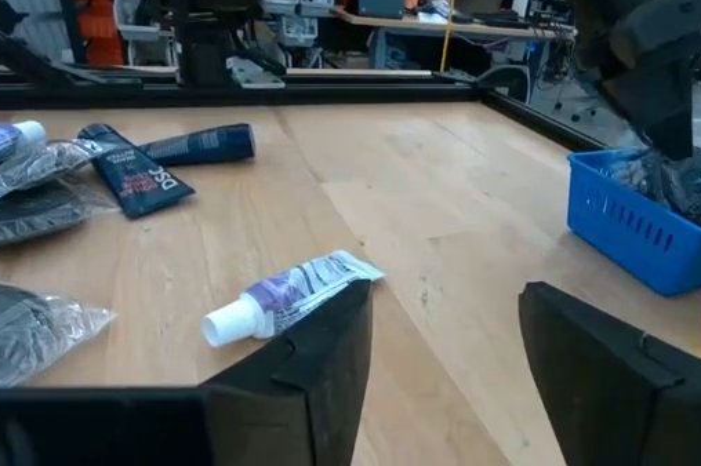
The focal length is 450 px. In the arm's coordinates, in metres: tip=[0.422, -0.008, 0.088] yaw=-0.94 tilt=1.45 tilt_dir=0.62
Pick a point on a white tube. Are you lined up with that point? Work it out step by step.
White tube: pixel (289, 297)
Going straight down, the gripper lands: below the picture
Error right in the picture ≈ -0.060 m
Error up in the picture ≈ 0.089 m
Picture right, in the arm's axes = (cos(yaw), sin(yaw)) = (cos(-0.94), sin(-0.94)) = (0.590, -0.808)
Picture up, in the arm's axes = (-sin(yaw), cos(yaw)) = (0.808, 0.590)
Move = error right · picture right + error up · picture up = -0.060 · (0.590, -0.808) + 0.089 · (0.808, 0.590) = (0.037, 0.101) m
Target = tip + move = (0.422, -0.008) + (0.037, 0.101) = (0.459, 0.093) m
Distance to move = √(0.037² + 0.101²) = 0.108 m
Lined up (within 0.02 m)? 0.108 ≥ 0.02, so no
